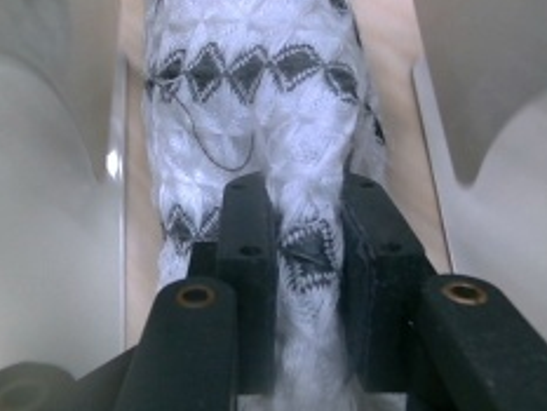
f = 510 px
**Point (193, 189) is how far from the camera? (Unit: metres)**
0.104 m

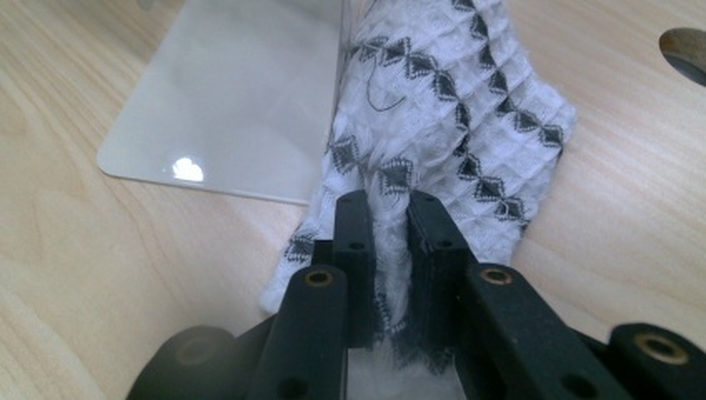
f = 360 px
**Point (323, 65) is how far from the camera? (Unit: metres)**
0.163 m

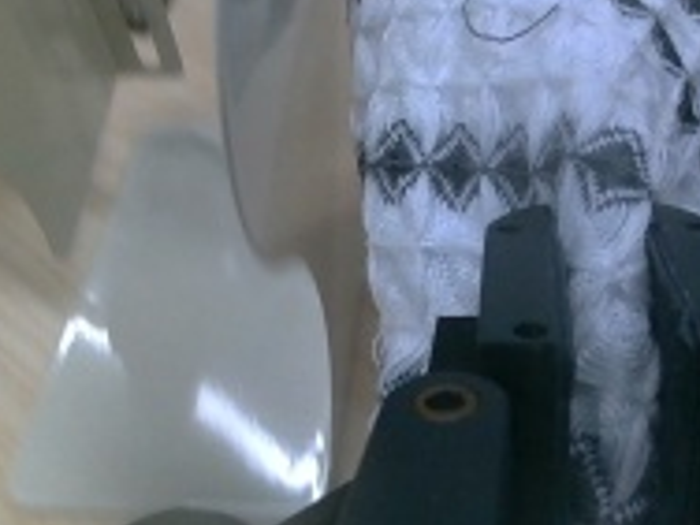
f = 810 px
**Point (50, 20) is how far from the camera? (Unit: metres)**
0.239 m

